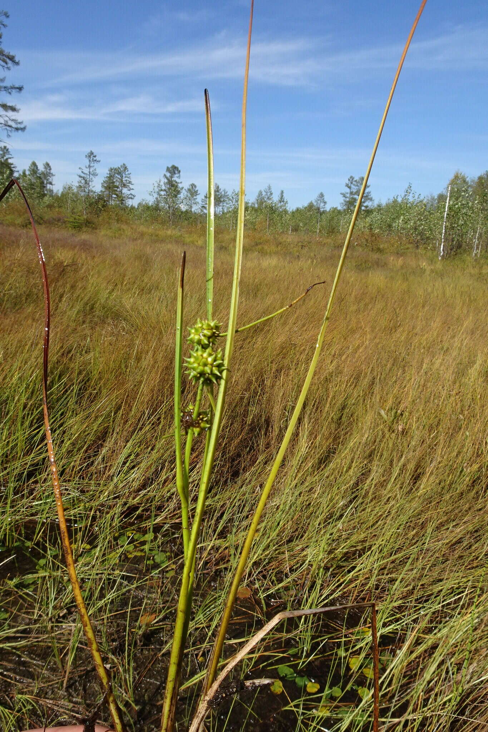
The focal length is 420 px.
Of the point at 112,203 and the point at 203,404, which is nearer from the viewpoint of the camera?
the point at 203,404

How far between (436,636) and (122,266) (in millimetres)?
4956

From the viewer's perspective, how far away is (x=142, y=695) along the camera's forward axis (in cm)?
115

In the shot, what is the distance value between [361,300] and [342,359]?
2.37 metres

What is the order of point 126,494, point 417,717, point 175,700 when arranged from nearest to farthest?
point 175,700 < point 417,717 < point 126,494

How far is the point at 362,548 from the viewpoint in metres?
1.64

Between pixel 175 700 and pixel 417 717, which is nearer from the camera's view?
pixel 175 700

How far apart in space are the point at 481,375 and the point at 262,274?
3.68 m

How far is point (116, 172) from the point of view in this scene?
44.2 metres

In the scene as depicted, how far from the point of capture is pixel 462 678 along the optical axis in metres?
1.01

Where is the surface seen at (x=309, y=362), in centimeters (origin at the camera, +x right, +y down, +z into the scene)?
(42, -2, 274)

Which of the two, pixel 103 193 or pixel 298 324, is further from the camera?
pixel 103 193

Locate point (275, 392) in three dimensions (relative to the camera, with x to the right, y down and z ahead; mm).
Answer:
(175, 149, 2355)

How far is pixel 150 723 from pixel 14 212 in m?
22.7

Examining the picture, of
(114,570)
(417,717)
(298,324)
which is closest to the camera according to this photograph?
(417,717)

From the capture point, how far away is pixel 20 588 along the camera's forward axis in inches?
55.7

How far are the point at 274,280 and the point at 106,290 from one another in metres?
2.39

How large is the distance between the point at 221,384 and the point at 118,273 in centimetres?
457

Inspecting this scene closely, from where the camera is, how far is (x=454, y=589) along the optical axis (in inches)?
56.7

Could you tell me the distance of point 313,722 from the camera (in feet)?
3.60

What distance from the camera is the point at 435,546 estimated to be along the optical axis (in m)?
1.51

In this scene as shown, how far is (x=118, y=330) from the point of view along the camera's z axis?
3072mm

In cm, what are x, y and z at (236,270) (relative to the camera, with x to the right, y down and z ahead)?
(-1, -13, 59)
